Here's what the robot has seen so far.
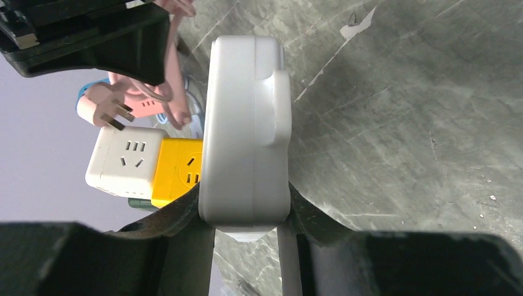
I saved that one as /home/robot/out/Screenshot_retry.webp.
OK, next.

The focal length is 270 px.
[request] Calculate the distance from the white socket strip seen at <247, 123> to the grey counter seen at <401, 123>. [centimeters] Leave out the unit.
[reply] 15.5
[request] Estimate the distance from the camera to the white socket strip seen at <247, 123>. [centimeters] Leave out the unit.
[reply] 9.3
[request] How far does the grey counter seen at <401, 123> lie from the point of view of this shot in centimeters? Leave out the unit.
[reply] 20.1
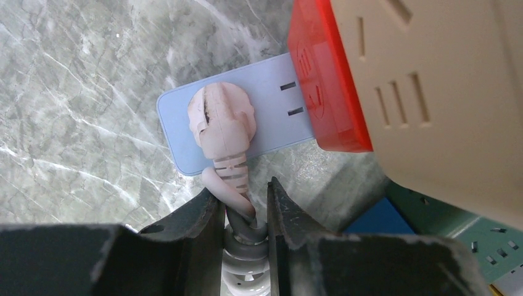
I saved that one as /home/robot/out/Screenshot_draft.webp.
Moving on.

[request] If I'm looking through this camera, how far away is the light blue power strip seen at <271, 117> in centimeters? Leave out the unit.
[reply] 16.0
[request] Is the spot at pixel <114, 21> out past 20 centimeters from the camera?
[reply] no
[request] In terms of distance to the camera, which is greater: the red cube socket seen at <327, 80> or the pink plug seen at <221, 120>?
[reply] pink plug
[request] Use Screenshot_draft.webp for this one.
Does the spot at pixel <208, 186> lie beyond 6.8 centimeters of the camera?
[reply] yes
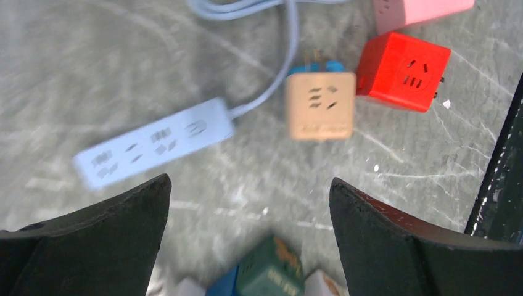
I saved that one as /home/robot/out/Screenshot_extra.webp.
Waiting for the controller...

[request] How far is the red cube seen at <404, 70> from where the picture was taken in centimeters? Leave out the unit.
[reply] 23.6
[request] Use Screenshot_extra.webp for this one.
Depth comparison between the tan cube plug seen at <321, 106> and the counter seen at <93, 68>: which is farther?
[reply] counter
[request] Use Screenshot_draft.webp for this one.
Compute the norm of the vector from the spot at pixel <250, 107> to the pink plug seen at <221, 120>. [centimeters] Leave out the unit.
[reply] 2.7
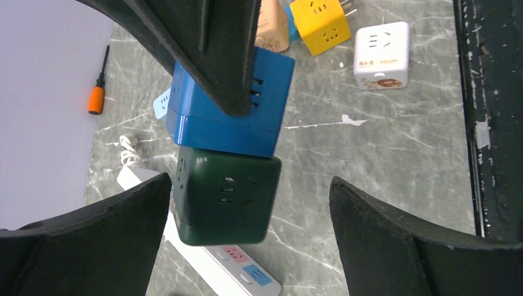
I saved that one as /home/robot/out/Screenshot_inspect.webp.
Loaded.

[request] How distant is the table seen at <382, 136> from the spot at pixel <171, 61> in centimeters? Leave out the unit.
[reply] 26.5
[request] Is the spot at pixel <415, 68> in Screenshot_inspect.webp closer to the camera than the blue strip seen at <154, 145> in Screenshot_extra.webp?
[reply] no
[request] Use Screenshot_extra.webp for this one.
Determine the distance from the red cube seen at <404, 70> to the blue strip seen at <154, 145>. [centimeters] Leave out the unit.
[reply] 25.3
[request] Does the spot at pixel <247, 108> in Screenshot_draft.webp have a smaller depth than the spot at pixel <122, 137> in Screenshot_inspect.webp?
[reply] yes
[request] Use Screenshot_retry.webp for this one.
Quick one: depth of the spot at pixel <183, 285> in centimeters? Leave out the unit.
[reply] 7.5
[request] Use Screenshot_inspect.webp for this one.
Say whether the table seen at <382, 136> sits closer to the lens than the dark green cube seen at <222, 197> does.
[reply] no
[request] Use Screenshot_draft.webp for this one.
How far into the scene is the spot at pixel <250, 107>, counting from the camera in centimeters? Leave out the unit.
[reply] 13.9
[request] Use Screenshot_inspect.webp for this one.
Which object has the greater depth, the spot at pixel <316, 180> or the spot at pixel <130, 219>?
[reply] spot at pixel <316, 180>
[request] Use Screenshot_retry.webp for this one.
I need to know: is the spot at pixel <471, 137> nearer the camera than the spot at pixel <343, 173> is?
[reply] yes
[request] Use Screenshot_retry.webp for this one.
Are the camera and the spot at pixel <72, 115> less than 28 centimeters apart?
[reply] no
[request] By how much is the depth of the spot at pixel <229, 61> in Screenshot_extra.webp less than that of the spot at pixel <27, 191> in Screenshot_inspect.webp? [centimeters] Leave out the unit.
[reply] 22.1
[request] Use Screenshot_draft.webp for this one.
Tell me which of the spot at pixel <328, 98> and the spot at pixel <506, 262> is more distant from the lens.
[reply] spot at pixel <506, 262>
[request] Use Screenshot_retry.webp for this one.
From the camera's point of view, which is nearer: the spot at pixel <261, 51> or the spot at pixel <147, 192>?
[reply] spot at pixel <261, 51>
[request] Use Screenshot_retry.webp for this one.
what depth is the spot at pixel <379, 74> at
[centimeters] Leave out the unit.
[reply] 20.3
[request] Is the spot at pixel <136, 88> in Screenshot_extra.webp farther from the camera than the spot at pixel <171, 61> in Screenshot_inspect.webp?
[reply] yes
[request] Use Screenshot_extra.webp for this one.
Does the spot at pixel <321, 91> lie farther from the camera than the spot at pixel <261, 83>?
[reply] no
